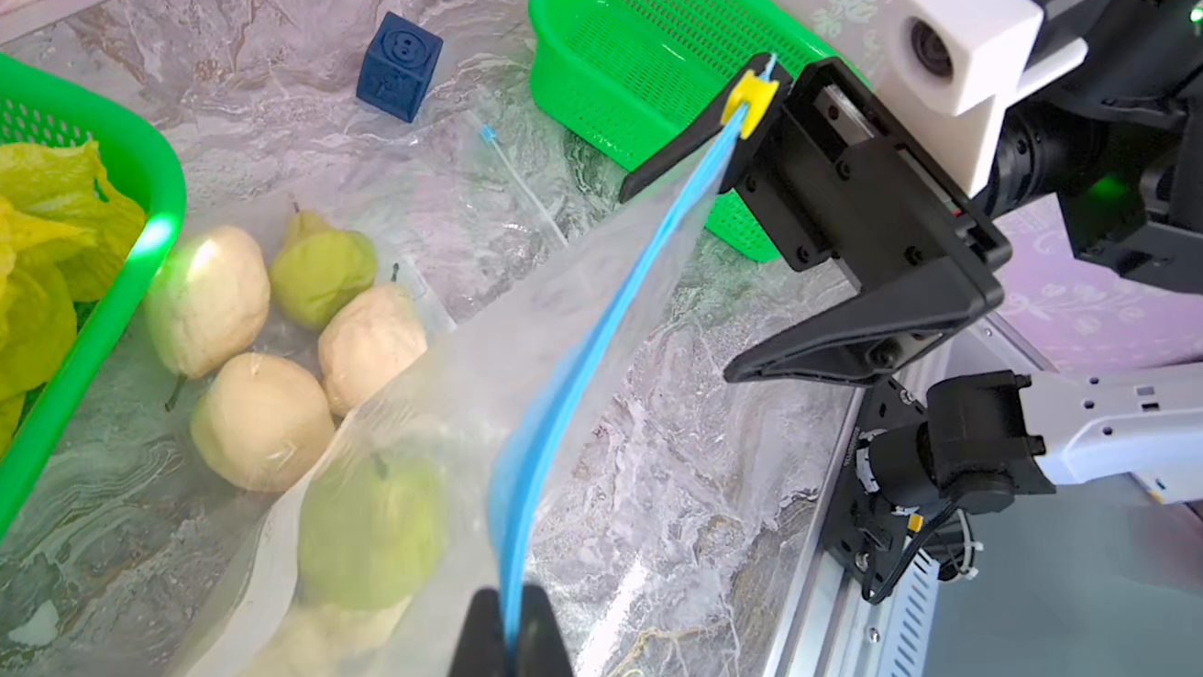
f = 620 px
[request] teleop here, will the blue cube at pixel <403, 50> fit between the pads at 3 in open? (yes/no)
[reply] yes
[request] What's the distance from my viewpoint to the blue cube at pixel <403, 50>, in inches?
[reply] 20.4 in from the camera.
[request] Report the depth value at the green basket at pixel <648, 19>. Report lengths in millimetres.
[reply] That's 720 mm.
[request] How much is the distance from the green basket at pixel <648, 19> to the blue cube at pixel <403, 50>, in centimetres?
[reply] It comes to 33.6 cm.
